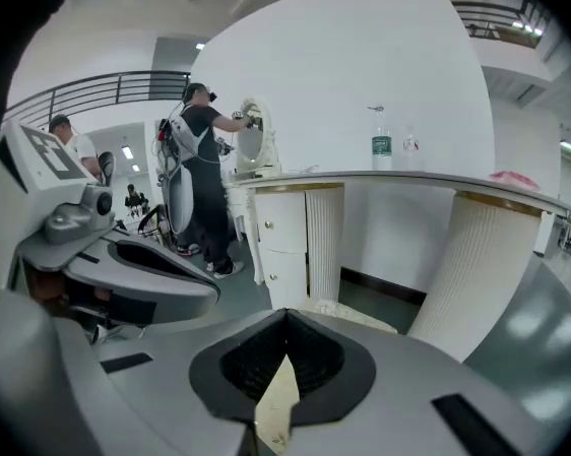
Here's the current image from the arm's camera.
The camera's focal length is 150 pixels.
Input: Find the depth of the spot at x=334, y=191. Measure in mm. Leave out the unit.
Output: 526
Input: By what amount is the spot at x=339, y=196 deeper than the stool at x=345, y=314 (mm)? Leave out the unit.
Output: 214
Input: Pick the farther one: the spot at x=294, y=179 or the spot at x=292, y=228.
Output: spot at x=292, y=228
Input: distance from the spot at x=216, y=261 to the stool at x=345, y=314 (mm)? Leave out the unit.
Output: 1138
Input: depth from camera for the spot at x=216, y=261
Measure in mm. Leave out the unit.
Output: 1210
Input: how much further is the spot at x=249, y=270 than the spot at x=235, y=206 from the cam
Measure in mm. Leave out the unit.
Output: 232
